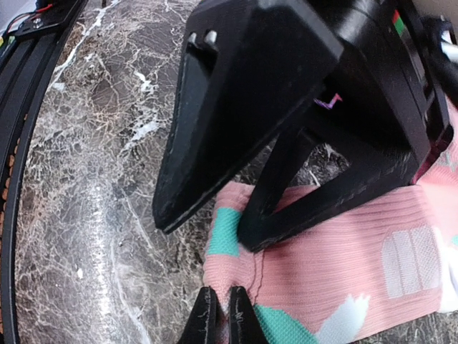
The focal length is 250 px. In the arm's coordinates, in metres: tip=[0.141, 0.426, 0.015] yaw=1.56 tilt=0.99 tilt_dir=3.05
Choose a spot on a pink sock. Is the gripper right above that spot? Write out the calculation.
Pink sock: pixel (374, 269)
Spot straight below the gripper: (223, 296)
Gap right in the image ≈ 0.085 m
Gap up in the image ≈ 0.007 m
Image right, in the arm's axes = (cos(yaw), sin(yaw)) = (cos(1.56), sin(1.56)) = (0.011, 1.000)
Image up, in the arm's axes = (-sin(yaw), cos(yaw)) = (-1.000, 0.011)
Move = gap right * image right + gap up * image up = 0.085 * (0.011, 1.000) + 0.007 * (-1.000, 0.011) = (-0.006, 0.085) m
Goal = tip + move = (0.141, 0.426) + (-0.006, 0.085) = (0.135, 0.511) m
Distance to move = sqrt((-0.006)^2 + 0.085^2) = 0.085 m
Lined up (within 0.02 m)? 0.085 >= 0.02, so no
